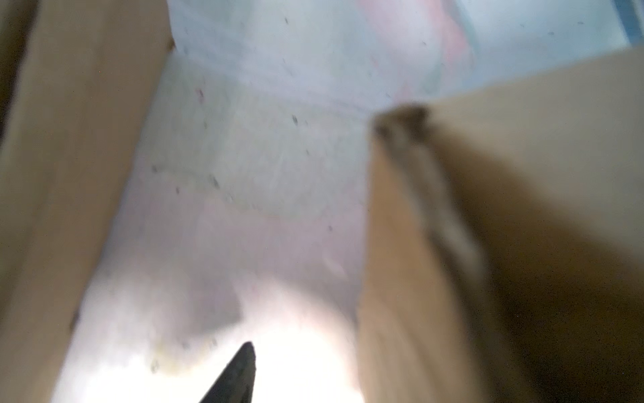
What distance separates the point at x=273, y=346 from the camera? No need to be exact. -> About 0.12 meters
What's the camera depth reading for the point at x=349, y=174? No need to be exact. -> About 0.13 meters
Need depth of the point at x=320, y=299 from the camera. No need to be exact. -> About 0.13 meters
